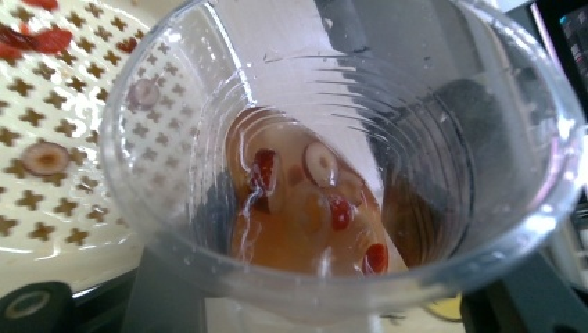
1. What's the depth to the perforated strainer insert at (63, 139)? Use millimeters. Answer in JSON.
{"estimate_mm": 217}
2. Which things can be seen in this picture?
A clear cup, brownish liquid, red pieces, round slices and a cream-coloured perforated basket are in view.
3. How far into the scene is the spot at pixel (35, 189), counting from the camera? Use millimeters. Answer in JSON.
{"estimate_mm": 199}
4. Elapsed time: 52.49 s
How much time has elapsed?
The elapsed time is 52.49 s.
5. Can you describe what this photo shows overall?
The camera looks down into a clear container holding brownish liquid with red pieces and pale round slices in it. To the left is a cream-coloured surface with cross-shaped holes, with a few similar pieces lying on it. Dark and metallic-looking parts are visible around the edges.
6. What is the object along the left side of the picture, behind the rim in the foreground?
It is a cream-coloured perforated basket or strainer.
